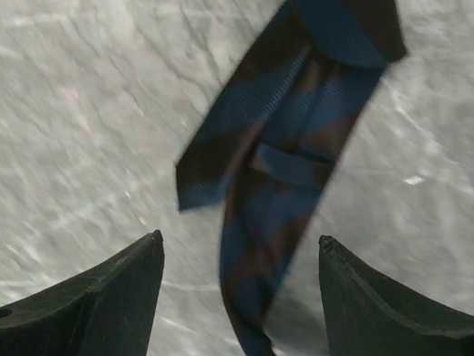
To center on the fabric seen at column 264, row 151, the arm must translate right.
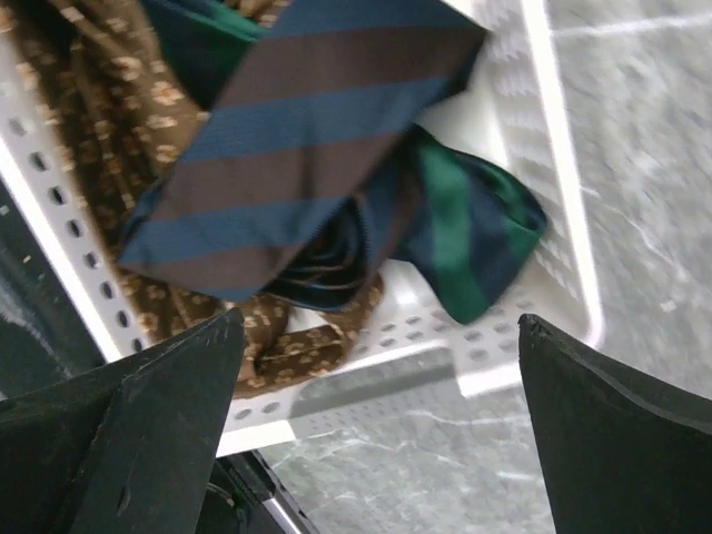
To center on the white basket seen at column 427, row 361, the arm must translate right.
